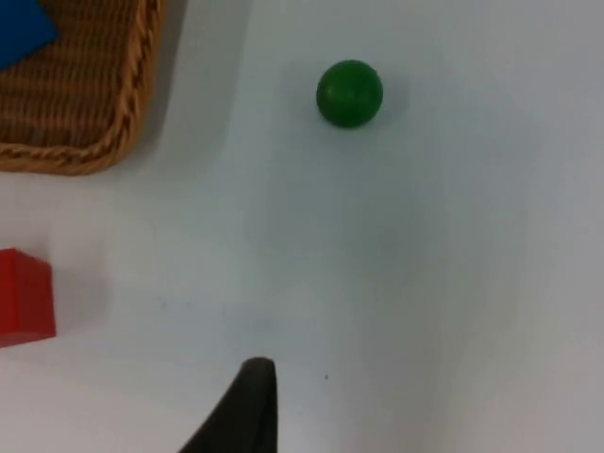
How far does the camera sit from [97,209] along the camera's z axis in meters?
0.390

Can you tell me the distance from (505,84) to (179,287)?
268mm

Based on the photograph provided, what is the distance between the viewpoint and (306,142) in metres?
0.402

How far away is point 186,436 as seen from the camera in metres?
0.351

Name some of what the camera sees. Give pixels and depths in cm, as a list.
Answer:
- green ball [349, 93]: 37.0 cm
- red cube [24, 294]: 33.5 cm
- basket [76, 113]: 39.2 cm

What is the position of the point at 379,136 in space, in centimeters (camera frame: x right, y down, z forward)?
(5.5, -7.5, 40.2)

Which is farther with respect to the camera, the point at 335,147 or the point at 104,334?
the point at 335,147

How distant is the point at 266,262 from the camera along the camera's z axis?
379 millimetres

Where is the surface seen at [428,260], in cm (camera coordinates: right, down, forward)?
(8.4, 1.2, 37.8)

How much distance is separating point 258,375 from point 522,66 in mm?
382

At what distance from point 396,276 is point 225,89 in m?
0.181

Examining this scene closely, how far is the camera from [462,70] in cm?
41.6

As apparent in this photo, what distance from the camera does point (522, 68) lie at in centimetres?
41.6

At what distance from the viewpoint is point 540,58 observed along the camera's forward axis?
41.8 centimetres

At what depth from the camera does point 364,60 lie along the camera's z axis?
1.374 feet

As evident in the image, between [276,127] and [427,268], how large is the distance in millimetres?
143

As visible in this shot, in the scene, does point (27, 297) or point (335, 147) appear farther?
point (335, 147)

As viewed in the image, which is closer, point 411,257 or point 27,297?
point 27,297
